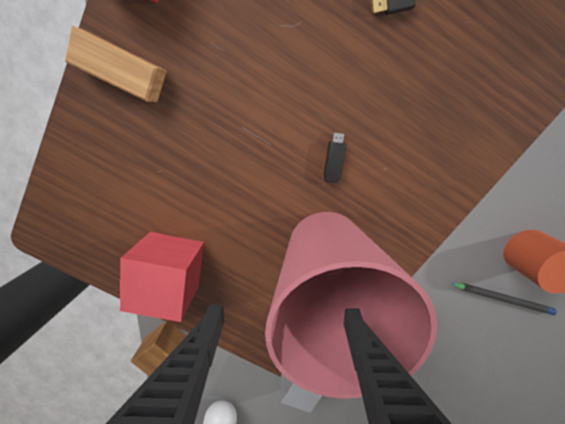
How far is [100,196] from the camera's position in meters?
0.247

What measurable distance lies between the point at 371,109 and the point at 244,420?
14.10 inches

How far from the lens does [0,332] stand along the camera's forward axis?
15.44 inches

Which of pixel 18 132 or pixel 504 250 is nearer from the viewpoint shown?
pixel 504 250

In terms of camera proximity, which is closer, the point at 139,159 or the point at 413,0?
the point at 413,0

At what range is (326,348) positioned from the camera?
19.6cm

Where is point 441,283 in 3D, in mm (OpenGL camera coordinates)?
(149, -67, -270)

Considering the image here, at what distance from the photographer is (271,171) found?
23.7cm

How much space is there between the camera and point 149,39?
206mm

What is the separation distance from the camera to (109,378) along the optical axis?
4.359 ft

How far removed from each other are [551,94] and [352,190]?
15.9cm

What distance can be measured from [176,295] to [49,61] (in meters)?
1.066

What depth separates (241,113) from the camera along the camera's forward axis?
22.2cm

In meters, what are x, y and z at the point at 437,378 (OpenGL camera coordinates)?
(0.166, -0.178, -0.309)

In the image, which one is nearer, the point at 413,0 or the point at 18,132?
the point at 413,0

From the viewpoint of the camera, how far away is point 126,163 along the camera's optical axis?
237 millimetres

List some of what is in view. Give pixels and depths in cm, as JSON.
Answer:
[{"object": "cup", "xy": [325, 298], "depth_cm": 23.9}, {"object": "cylinder", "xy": [538, 259], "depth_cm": 22.4}, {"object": "plug", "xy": [335, 159], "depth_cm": 22.4}, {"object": "pen", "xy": [506, 299], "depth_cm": 26.6}, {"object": "block", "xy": [160, 276], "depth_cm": 21.6}]

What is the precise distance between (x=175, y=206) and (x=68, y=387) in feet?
5.427
